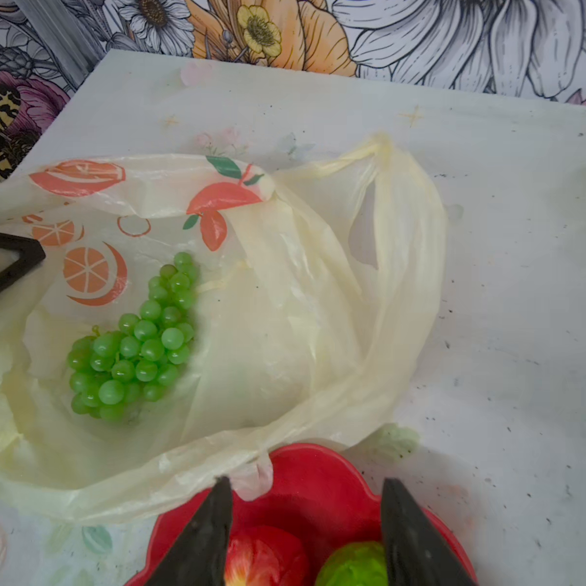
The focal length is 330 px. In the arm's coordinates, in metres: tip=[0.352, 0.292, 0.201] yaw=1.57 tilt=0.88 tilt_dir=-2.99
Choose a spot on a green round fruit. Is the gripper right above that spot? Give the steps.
Green round fruit: at (356, 566)
Where the gripper would land: (341, 475)
Error right in the picture ≈ 0.008 m
Error up in the picture ≈ -0.046 m
Picture right, in the arm's axes = (cos(yaw), sin(yaw)) = (cos(1.57), sin(1.57)) = (0.001, 1.000)
Picture up, in the arm's axes = (-sin(yaw), cos(yaw)) = (-1.000, 0.001)
Move = error right · picture right + error up · picture up = 0.008 · (0.001, 1.000) + (-0.046) · (-1.000, 0.001) = (0.046, 0.008) m
Target = tip + move = (0.352, 0.292) + (0.046, 0.008) = (0.398, 0.300) m
Length of the move = √(0.046² + 0.008²) = 0.047 m
Lined up (within 0.02 m)? 0.047 ≥ 0.02, so no
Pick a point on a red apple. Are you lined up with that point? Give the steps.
Red apple: at (268, 560)
Where the gripper would land: (341, 475)
Error right in the picture ≈ -0.046 m
Error up in the picture ≈ -0.043 m
Picture right, in the arm's axes = (cos(yaw), sin(yaw)) = (cos(1.57), sin(1.57)) = (0.001, 1.000)
Picture up, in the arm's axes = (-sin(yaw), cos(yaw)) = (-1.000, 0.001)
Move = error right · picture right + error up · picture up = -0.046 · (0.001, 1.000) + (-0.043) · (-1.000, 0.001) = (0.043, -0.046) m
Target = tip + move = (0.352, 0.292) + (0.043, -0.046) = (0.395, 0.246) m
Length of the move = √(0.043² + (-0.046)²) = 0.063 m
Lined up (within 0.02 m)? 0.063 ≥ 0.02, so no
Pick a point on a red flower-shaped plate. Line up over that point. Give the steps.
Red flower-shaped plate: at (320, 503)
Where the gripper would land: (341, 475)
Error right in the picture ≈ -0.018 m
Error up in the picture ≈ -0.019 m
Picture right, in the arm's axes = (cos(yaw), sin(yaw)) = (cos(1.57), sin(1.57)) = (0.001, 1.000)
Picture up, in the arm's axes = (-sin(yaw), cos(yaw)) = (-1.000, 0.001)
Move = error right · picture right + error up · picture up = -0.018 · (0.001, 1.000) + (-0.019) · (-1.000, 0.001) = (0.019, -0.018) m
Target = tip + move = (0.352, 0.292) + (0.019, -0.018) = (0.371, 0.274) m
Length of the move = √(0.019² + (-0.018)²) = 0.026 m
Already lined up (within 0.02 m)? 0.026 ≥ 0.02, so no
